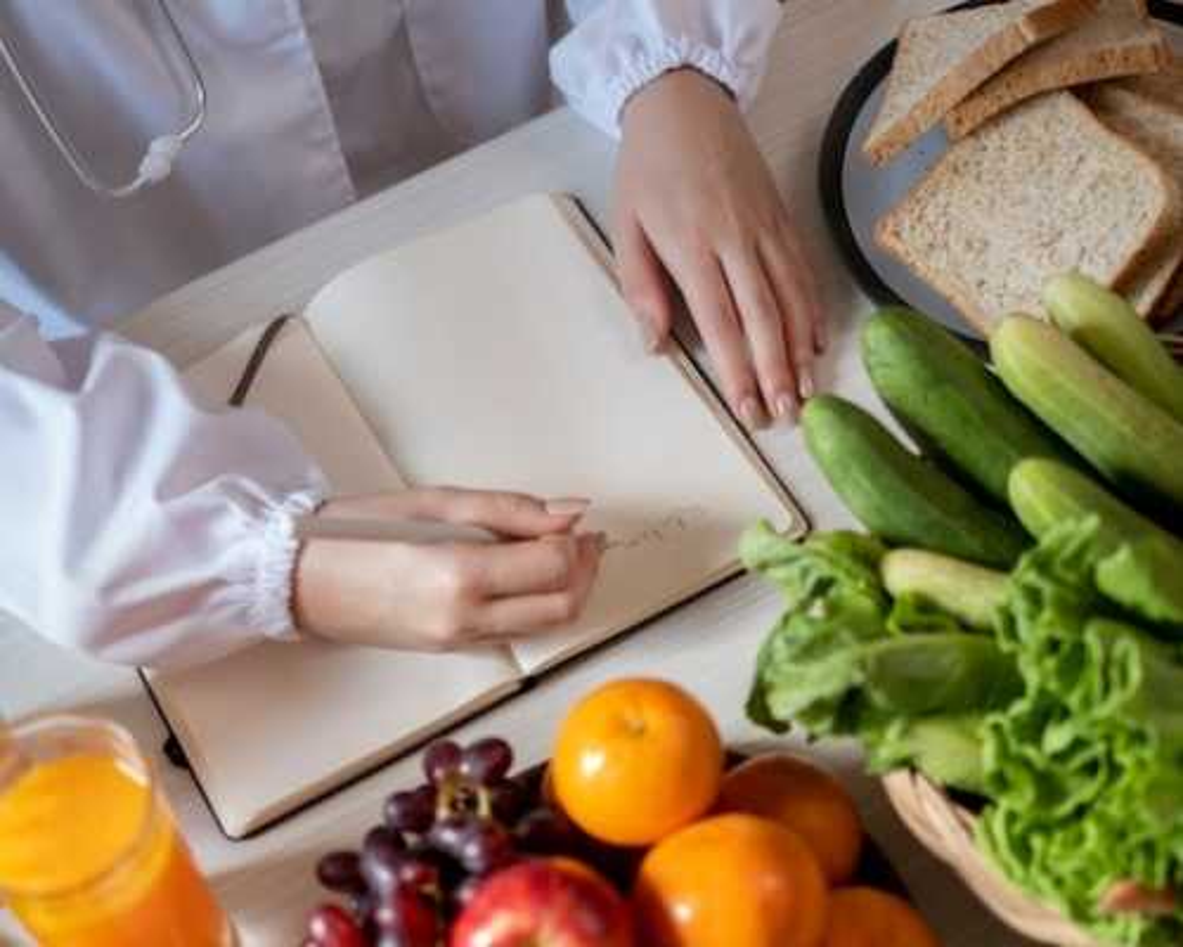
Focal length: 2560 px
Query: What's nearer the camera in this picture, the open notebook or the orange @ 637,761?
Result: orange
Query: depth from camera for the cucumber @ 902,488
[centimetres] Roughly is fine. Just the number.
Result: 97
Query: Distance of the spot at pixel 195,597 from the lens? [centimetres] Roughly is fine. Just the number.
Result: 111
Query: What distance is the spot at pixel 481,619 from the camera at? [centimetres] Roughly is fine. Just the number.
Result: 109
